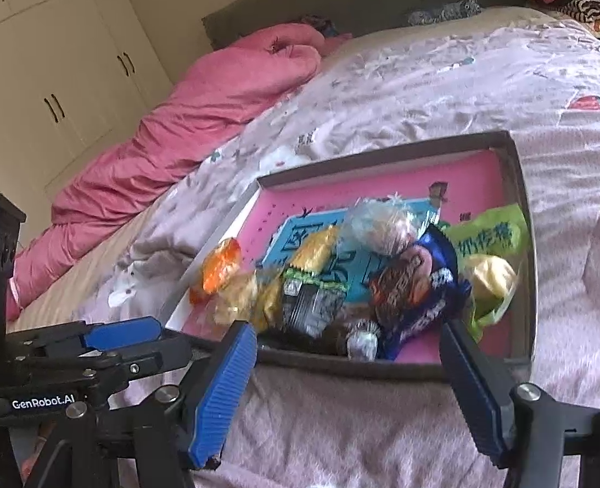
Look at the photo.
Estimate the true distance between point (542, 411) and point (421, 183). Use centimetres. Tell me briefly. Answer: In the real scene, point (542, 411) and point (421, 183) are separated by 26.9 centimetres, point to point.
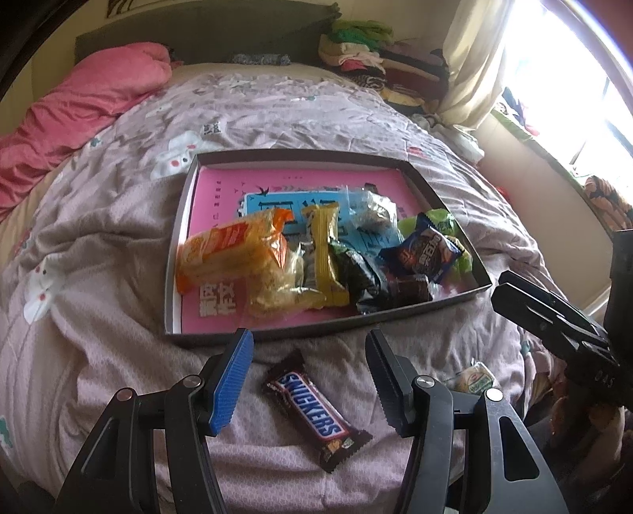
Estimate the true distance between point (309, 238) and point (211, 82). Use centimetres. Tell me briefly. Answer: In the real scene, point (309, 238) and point (211, 82) are separated by 79.0 centimetres, point to point.
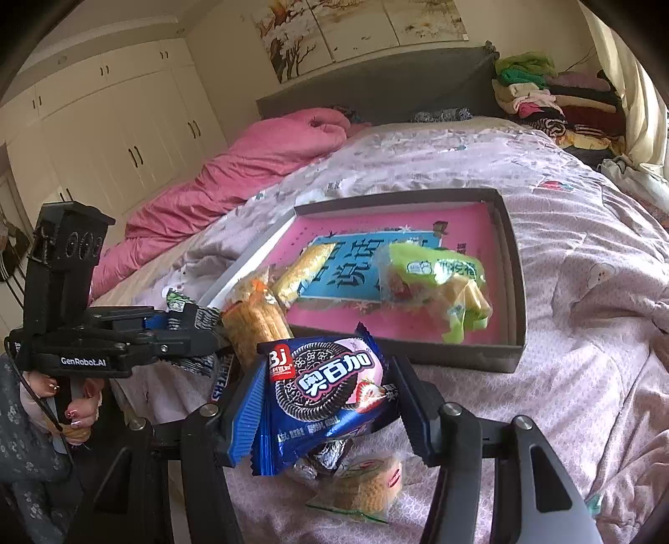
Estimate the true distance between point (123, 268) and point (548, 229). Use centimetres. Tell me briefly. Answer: In the real scene, point (123, 268) and point (548, 229) are separated by 103.9 centimetres, point to point.
